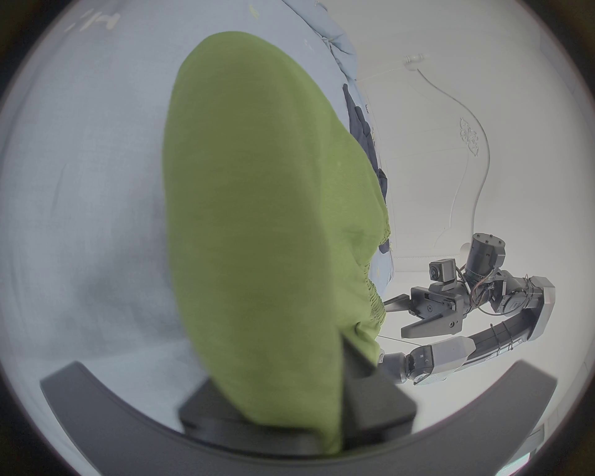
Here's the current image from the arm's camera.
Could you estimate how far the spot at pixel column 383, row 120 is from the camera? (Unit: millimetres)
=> Approximately 743 mm.
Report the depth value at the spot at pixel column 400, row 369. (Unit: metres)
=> Approximately 0.262 m.
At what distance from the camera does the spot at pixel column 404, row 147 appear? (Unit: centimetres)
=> Approximately 69.1 cm.
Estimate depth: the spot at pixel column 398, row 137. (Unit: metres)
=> Approximately 0.706 m.
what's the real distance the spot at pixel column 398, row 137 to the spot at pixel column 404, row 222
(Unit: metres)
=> Approximately 0.482 m.
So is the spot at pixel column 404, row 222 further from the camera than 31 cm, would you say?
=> Yes.
